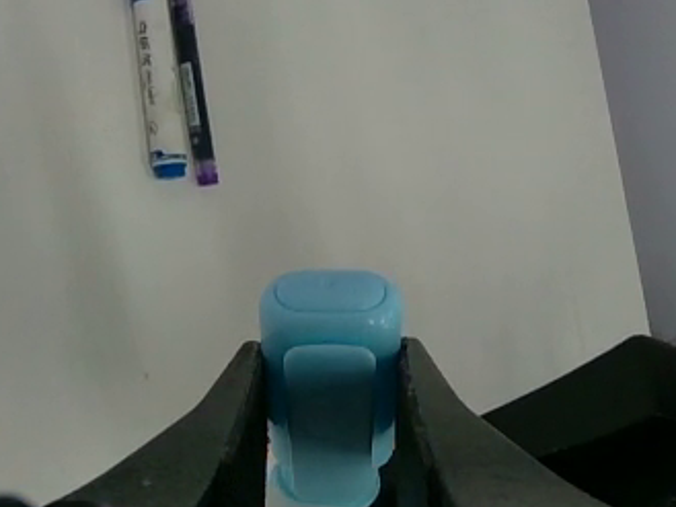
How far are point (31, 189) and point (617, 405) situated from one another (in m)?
0.24

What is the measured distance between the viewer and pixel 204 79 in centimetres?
39.1

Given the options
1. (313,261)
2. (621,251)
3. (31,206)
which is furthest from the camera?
(621,251)

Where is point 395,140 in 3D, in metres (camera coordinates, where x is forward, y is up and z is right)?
(0.487, 0.068, 0.035)

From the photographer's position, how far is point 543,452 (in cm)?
18.5

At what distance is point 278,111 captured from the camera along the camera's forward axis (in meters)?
0.42

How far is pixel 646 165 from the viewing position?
29.55 inches

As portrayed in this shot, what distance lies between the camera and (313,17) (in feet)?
1.47

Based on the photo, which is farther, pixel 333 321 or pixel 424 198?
pixel 424 198

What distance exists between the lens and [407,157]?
49.3 centimetres

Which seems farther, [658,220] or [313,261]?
[658,220]

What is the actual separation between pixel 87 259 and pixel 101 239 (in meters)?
0.01

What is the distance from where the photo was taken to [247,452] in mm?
103

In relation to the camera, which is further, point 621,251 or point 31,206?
point 621,251

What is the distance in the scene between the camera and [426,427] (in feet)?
0.33

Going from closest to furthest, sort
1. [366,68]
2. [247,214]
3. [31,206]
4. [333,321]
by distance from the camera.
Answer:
[333,321], [31,206], [247,214], [366,68]

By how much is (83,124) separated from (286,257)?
0.407 ft

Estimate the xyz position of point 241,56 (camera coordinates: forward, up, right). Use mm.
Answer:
(408, 100, -49)

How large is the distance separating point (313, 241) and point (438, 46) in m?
0.18

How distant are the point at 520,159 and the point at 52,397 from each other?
382 millimetres

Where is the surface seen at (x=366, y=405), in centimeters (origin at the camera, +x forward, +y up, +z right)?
(13.4, -2.5, 0.5)

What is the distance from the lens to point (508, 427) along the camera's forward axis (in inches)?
7.69

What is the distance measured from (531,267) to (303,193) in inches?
8.71
